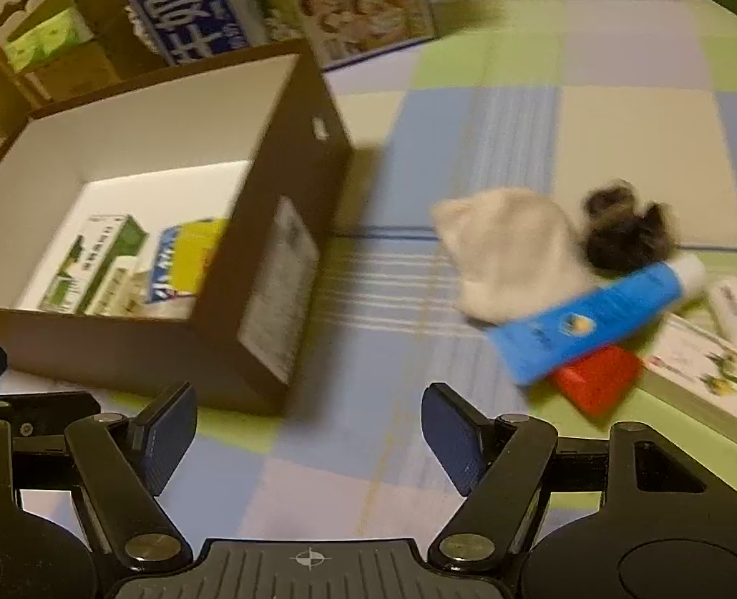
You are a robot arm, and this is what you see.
<question>Estimate depth: the point at (465, 305). Use a full sentence.</question>
<answer>From where the picture was taken, the point at (465, 305) is about 12.7 inches away.</answer>
<question>What distance is the point at (210, 336) from the camera at? Use a full sentence.</question>
<answer>The distance from the camera to the point at (210, 336) comes out to 10.0 inches.</answer>
<question>From the camera's point of view, which is nearer: the point at (497, 122) or the point at (88, 174)? Use a full sentence.</question>
<answer>Of the point at (497, 122) and the point at (88, 174), the one in front from the camera's view is the point at (497, 122).</answer>
<question>how far away is the point at (341, 98) from the point at (210, 336)
Use a full sentence.</question>
<answer>The point at (341, 98) lies at a distance from the point at (210, 336) of about 13.1 inches.</answer>
<question>Which is the far one, the point at (636, 401) or the point at (341, 98)? Use a full sentence.</question>
<answer>Between the point at (636, 401) and the point at (341, 98), the more distant from the lens is the point at (341, 98).</answer>
<question>Tell me how far into the scene the point at (727, 356) sits, measured from the camera. Use a full sentence.</question>
<answer>The distance between the lens and the point at (727, 356) is 9.6 inches.</answer>
